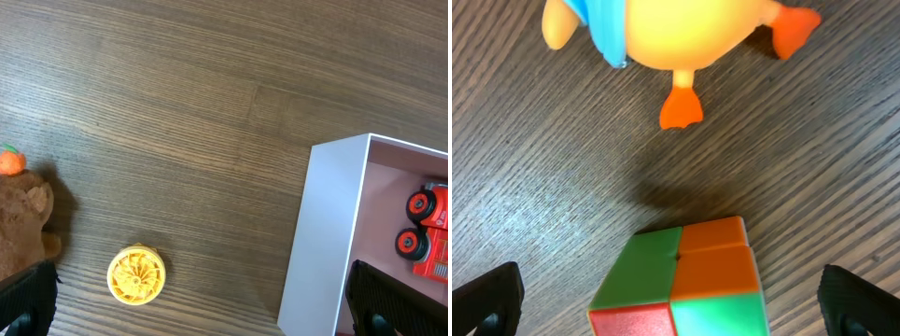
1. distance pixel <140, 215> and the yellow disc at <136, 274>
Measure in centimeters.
Approximately 5.7 centimetres
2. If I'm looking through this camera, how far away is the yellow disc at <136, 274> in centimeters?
Approximately 26.2 centimetres
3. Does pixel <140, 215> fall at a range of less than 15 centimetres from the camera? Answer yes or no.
No
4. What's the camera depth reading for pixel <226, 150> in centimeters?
Approximately 31.2 centimetres
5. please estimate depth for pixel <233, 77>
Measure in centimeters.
Approximately 31.8 centimetres
